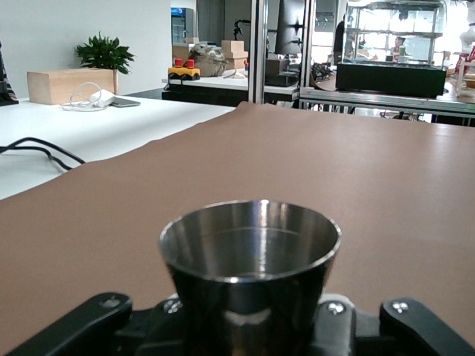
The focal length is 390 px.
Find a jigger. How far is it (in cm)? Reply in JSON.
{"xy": [250, 285], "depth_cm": 11.9}
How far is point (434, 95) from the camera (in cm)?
170.0
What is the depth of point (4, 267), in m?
0.340
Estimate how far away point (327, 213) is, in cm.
48.8
